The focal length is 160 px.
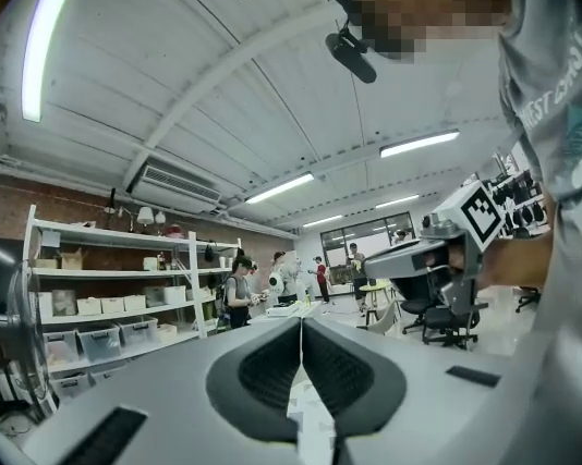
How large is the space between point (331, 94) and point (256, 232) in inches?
157.75

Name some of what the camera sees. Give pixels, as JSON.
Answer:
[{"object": "cloth", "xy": [310, 419]}]

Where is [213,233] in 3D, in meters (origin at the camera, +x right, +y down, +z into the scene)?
(-1.701, 0.014, 3.441)

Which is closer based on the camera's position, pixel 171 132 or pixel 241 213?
pixel 171 132

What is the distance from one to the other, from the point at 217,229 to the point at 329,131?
297.1cm

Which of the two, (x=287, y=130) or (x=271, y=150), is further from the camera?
(x=271, y=150)

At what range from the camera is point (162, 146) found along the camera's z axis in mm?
1705

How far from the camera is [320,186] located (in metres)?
3.64

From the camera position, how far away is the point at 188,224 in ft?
9.62

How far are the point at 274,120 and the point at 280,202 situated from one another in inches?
96.00

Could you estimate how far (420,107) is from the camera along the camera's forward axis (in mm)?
1531

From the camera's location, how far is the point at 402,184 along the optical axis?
3802 millimetres

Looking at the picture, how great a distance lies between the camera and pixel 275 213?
4928 millimetres

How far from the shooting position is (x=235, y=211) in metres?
4.23

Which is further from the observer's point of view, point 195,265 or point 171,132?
point 195,265

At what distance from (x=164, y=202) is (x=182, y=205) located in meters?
0.32

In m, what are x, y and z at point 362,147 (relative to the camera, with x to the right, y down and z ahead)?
(1.127, -1.380, 2.363)

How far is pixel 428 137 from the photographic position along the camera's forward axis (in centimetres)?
159.8
